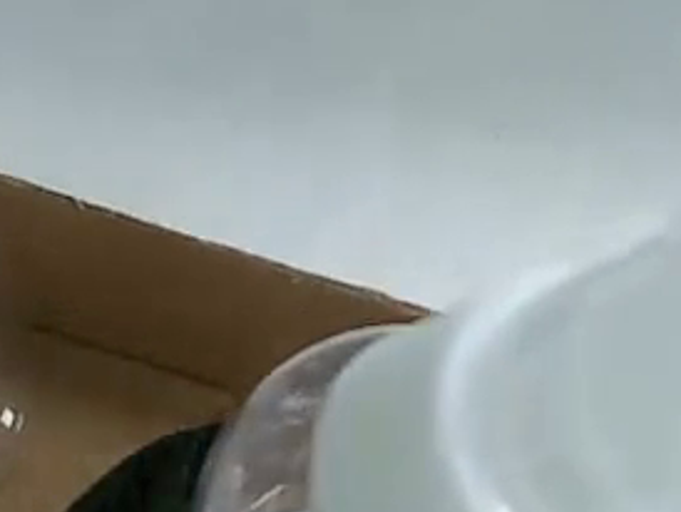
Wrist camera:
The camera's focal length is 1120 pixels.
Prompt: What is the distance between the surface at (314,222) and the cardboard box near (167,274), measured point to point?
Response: About 6.4 cm apart.

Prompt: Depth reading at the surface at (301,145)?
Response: That's 28.3 cm.

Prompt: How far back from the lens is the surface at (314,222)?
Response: Close to 27.2 cm.

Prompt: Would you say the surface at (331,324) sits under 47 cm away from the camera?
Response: yes

